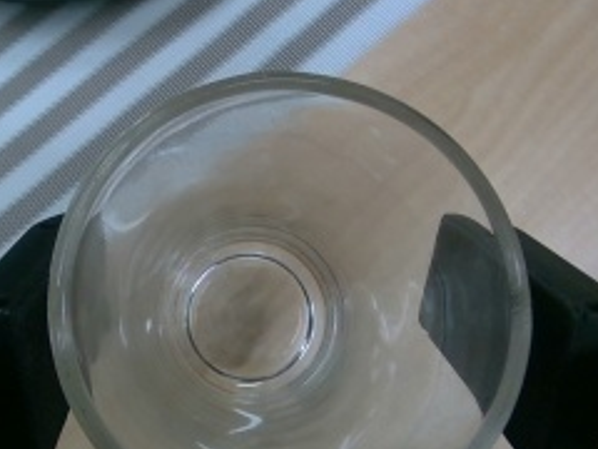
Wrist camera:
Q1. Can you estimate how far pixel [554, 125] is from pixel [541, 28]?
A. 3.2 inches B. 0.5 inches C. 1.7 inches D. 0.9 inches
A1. C.

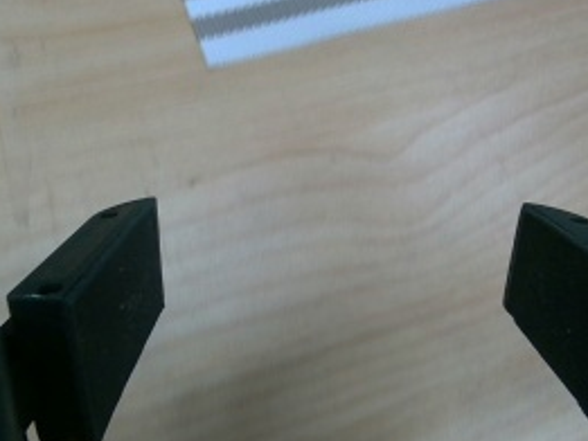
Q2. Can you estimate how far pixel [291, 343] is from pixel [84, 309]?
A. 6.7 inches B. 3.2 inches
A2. B.

